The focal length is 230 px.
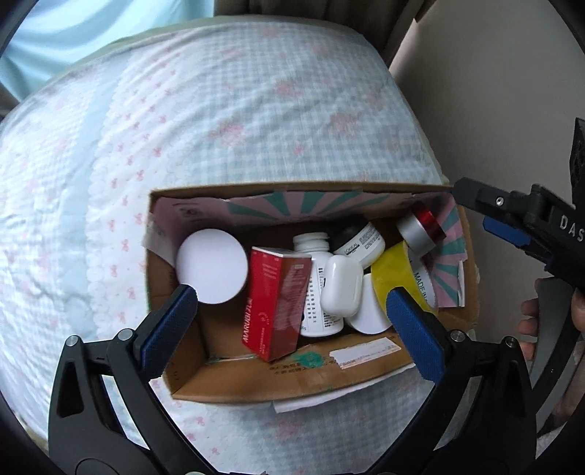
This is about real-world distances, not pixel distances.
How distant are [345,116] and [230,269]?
28.4 cm

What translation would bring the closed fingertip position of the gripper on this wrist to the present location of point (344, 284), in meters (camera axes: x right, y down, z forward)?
(0.047, 0.019, 0.066)

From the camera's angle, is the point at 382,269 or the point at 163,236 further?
the point at 382,269

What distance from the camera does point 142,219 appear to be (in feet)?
0.787

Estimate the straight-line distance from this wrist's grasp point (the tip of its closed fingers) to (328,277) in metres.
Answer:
0.077

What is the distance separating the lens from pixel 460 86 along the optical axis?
0.357 metres

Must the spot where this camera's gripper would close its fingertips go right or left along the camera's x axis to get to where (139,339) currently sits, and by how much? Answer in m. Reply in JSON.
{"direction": "left", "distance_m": 0.058}

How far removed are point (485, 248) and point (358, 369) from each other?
46.5cm

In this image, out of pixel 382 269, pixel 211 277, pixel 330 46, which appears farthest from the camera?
pixel 330 46

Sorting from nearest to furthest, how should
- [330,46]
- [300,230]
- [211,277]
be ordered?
[211,277]
[300,230]
[330,46]

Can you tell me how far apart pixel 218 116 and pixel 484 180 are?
0.561m

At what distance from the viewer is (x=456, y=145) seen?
436mm

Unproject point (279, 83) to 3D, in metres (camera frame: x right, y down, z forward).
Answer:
(-0.022, -0.231, 0.317)

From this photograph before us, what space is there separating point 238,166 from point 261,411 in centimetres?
31.0

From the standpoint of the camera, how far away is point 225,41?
0.330 m

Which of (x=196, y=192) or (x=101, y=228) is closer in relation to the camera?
(x=196, y=192)

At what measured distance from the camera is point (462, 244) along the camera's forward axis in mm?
199

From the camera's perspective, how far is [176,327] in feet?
0.278

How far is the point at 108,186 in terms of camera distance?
0.239 metres

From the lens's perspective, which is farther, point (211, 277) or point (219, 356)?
point (219, 356)

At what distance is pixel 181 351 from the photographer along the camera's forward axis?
161 mm

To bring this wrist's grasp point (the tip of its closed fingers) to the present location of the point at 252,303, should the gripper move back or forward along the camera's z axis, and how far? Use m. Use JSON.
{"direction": "forward", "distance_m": 0.061}

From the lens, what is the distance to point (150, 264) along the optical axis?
0.146m

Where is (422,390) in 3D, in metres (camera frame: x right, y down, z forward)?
(0.198, 0.252, 0.230)

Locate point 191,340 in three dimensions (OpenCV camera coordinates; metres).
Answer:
(-0.100, 0.115, 0.187)

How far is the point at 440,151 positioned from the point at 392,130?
11.36 inches

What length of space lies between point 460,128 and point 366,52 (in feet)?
0.970
